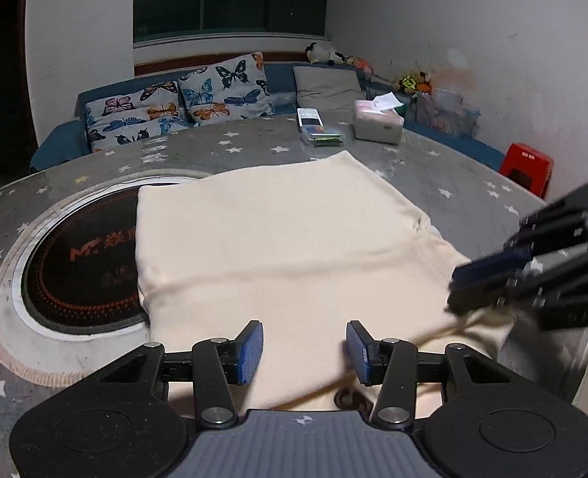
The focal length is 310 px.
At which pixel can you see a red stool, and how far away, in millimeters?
(526, 163), 1343 millimeters

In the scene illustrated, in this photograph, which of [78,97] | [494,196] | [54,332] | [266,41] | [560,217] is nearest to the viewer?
[560,217]

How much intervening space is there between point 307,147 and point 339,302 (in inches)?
13.35

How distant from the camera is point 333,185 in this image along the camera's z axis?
343mm

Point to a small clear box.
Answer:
[324, 137]

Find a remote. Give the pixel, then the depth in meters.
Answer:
[310,118], 0.587 meters

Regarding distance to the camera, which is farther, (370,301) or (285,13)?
(285,13)

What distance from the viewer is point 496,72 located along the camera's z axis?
1536 millimetres

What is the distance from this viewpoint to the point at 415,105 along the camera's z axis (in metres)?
2.009

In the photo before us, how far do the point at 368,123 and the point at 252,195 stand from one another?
0.997 feet

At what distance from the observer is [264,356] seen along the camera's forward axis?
150 millimetres

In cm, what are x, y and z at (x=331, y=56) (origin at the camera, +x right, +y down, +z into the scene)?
(30.3, -156.7, 224.7)

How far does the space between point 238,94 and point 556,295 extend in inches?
81.82

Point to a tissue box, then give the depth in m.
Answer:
(379, 124), 0.506 m

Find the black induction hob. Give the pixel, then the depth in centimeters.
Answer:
(79,261), 24.0 centimeters

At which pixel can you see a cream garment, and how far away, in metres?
(288, 249), 0.250 metres

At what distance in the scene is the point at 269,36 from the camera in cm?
240.5

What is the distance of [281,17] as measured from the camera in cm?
252.3

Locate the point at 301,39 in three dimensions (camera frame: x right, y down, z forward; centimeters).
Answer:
(5.6, -202.4, 259.7)

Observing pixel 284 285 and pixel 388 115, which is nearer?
pixel 284 285

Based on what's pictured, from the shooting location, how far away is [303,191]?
0.333 meters

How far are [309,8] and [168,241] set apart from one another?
343.3 centimetres

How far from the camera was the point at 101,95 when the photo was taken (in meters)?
1.470
